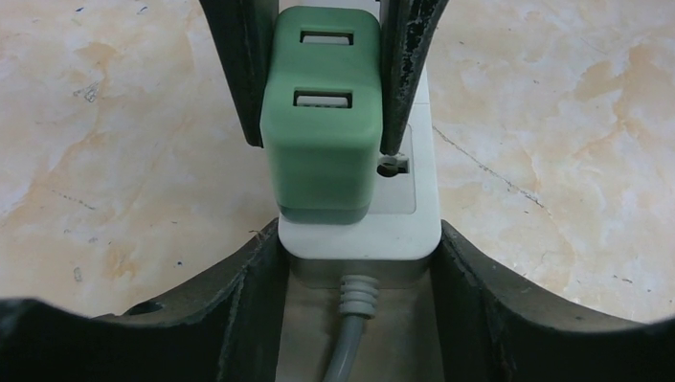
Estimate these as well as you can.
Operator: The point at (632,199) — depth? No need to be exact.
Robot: 6 in
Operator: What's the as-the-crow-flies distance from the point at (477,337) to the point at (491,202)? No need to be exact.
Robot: 3 in
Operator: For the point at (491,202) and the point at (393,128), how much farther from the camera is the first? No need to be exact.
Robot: 2 in
